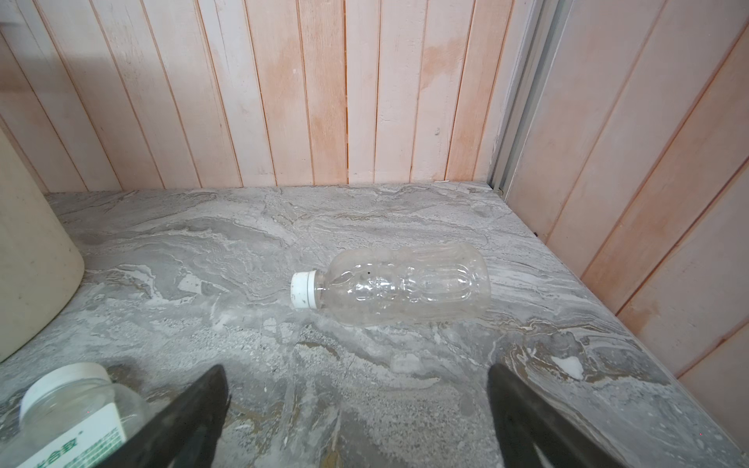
Input: Sweeping your eyes across the image from right to left, which do you reach first, the white cap located at (302, 280) or the white bottle located at (82, 413)?
Options: the white bottle | the white cap
Output: the white cap
Input: In the camera view, which side of the white cap located at (302, 280), left or right, faces toward the gripper?
Options: right | left
Output: right
Input: To put the white bottle located at (82, 413) dead centre, is aiming the camera a bit more to the right the correct fix?
Options: no | yes
Output: no
Input: If y grows downward from the top of the photo, does the white cap located at (302, 280) have a bigger y than the white bottle located at (82, 413)?
Options: yes | no
Output: no
